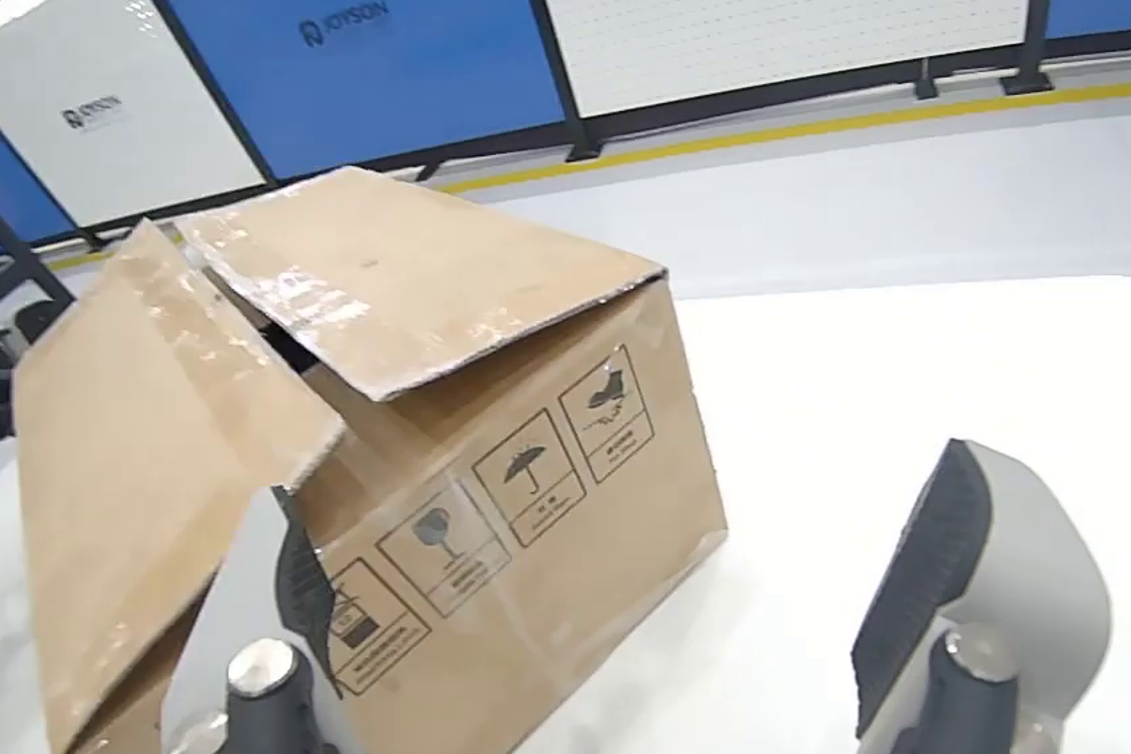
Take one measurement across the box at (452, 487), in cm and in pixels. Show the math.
Real span ≈ 29.0 cm
Opposite edges: (24, 529), (710, 463)
Span in the image = √((710 - 24)² + (529 - 463)²) = 689 px
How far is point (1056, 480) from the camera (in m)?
0.33
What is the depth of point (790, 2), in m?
2.03
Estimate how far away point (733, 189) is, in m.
1.98
